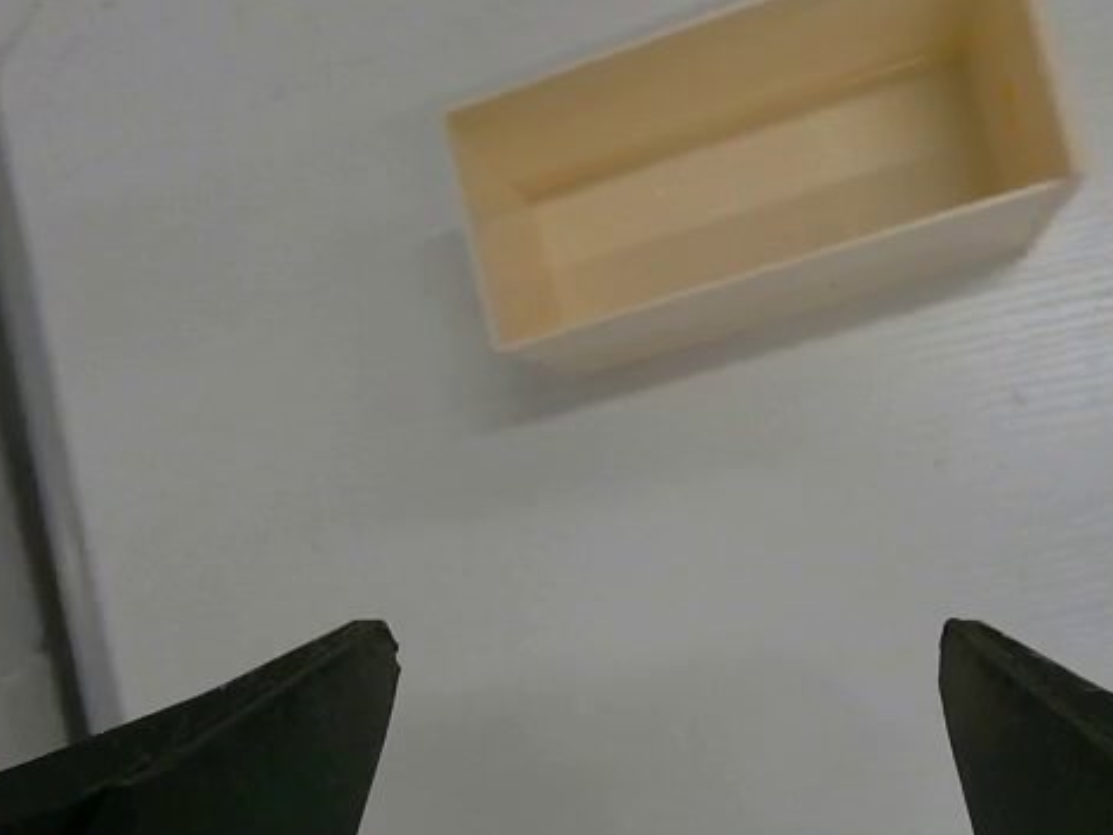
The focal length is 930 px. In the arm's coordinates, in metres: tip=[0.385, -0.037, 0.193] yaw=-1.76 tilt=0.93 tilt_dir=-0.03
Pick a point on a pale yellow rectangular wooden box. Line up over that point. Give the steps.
Pale yellow rectangular wooden box: at (784, 279)
Spot straight below the gripper: (787, 598)
Offset right in the image ≈ 0.006 m
Offset up in the image ≈ 0.094 m
Image right, in the arm's axes = (cos(yaw), sin(yaw)) = (cos(-1.76), sin(-1.76)) = (-0.188, -0.982)
Image up, in the arm's axes = (-sin(yaw), cos(yaw)) = (0.982, -0.188)
Move = offset right · image right + offset up · image up = 0.006 · (-0.188, -0.982) + 0.094 · (0.982, -0.188) = (0.091, -0.024) m
New position = tip + move = (0.385, -0.037) + (0.091, -0.024) = (0.476, -0.061) m
Distance to move = √(0.091² + (-0.024)²) = 0.094 m
Lined up to begin with (within 0.02 m)? 0.094 ≥ 0.02, so no
